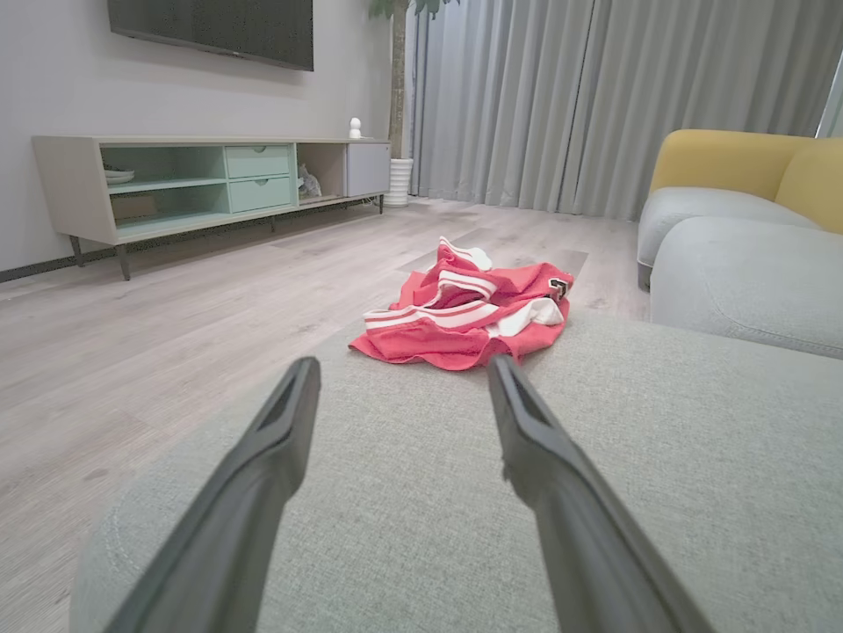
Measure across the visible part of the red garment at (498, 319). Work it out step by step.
Actual size ≈ 16.8 cm
Edge pixels: (400, 296), (558, 334)
Size in the image = √((558 - 400)² + (334 - 296)²) = 163 px
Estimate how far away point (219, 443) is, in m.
0.295
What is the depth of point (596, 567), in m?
0.059
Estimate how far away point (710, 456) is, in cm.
26.5
